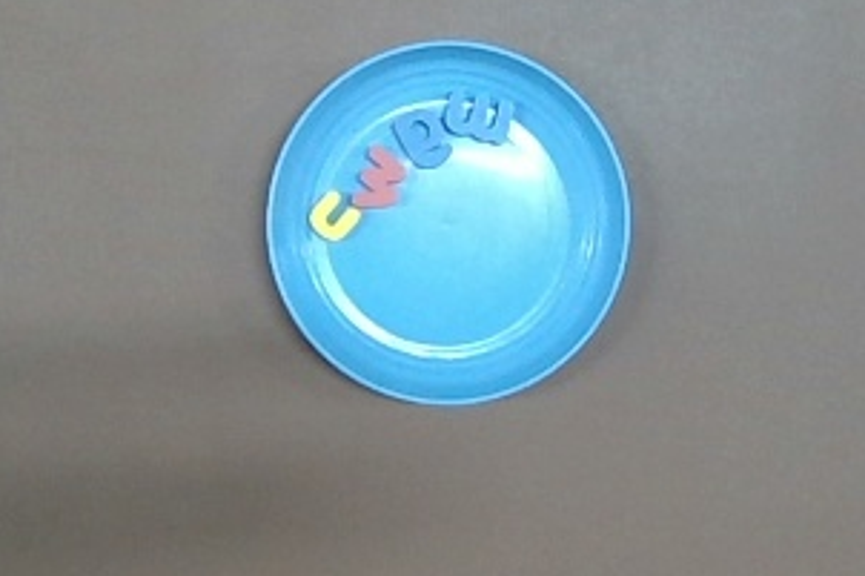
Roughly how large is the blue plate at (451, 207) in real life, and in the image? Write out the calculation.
Actual span: about 19.6 cm
Edges: (267, 223), (628, 223)
Apparent span = 628 - 267 = 361 px
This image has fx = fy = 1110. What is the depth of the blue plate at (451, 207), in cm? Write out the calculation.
Distance from the camera = focal length * actual span / apparent span = 1110 * 19.6 / 361 = 60.3 cm
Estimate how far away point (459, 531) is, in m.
0.65
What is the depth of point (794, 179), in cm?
62.0
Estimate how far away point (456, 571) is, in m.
0.65
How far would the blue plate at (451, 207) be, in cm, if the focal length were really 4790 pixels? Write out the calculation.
Distance from the camera = focal length * actual span / apparent span = 4790 * 19.6 / 361 = 260.1 cm
